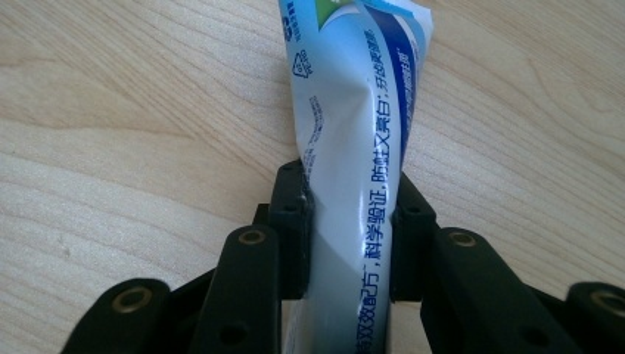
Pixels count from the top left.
Distance of the soft toothpaste tube seen at <354, 148> from the lens? Around 0.070 meters.
Camera-to-spot at <484, 62> range? Roughly 0.128 meters.
What's the depth to the spot at <553, 252>? That's 0.123 meters.
Guess how far the spot at <447, 103> is from the lens. Roughly 0.125 meters from the viewpoint.
quick check: the spot at <615, 207> or the spot at <109, 338> closer to cam? That would be the spot at <109, 338>.
What's the camera depth reading for the spot at <608, 179>? The spot at <608, 179> sits about 0.128 meters away.
